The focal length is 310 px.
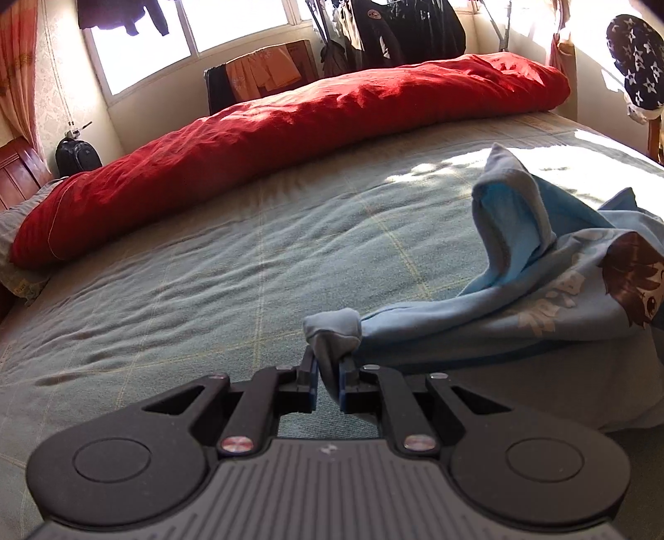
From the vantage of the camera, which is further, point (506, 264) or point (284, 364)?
point (284, 364)

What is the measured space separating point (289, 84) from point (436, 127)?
1163 millimetres

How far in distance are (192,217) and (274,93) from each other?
1.233 m

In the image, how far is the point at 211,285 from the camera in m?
0.379

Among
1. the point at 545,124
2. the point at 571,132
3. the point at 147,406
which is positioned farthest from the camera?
the point at 545,124

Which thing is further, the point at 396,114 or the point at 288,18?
the point at 288,18

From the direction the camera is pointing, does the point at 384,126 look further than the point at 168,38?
No

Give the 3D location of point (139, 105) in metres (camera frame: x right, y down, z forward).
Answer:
(-1.447, -1.336, 1.753)

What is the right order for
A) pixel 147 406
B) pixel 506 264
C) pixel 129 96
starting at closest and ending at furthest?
pixel 147 406 → pixel 506 264 → pixel 129 96

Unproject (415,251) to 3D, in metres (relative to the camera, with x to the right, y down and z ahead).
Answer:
(0.092, -0.031, 0.321)

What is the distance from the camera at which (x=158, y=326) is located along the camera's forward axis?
34.0 centimetres

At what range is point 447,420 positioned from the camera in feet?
0.234

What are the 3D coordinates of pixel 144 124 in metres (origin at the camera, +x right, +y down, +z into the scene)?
(-1.417, -1.201, 1.843)

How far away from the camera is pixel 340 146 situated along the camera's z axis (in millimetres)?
640

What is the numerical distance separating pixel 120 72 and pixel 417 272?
2.653 metres

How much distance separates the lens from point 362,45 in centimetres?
118.5

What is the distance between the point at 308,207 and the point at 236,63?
4.751ft

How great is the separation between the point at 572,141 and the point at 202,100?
2.250 meters

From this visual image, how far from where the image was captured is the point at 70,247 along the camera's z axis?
2.025ft

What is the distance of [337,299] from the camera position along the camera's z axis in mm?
298

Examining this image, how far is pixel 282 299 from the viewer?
321 mm

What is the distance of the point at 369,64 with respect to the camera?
4.048 ft

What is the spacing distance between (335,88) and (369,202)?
44.4 centimetres
